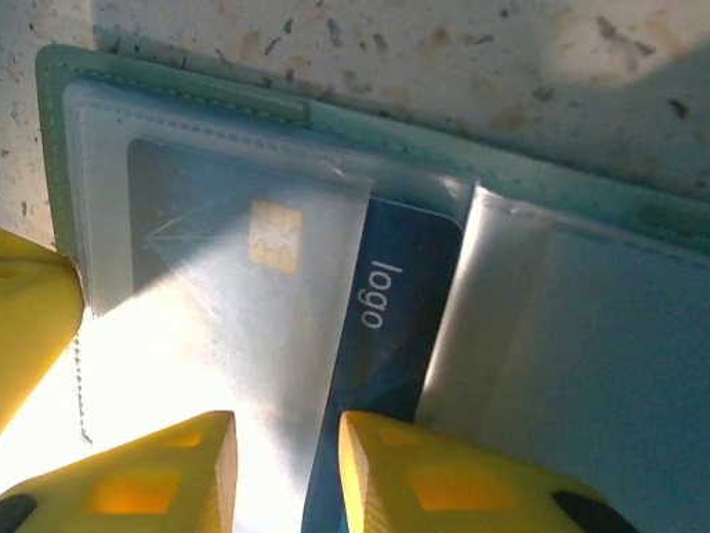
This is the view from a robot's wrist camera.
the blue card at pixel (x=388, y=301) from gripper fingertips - 32 millimeters.
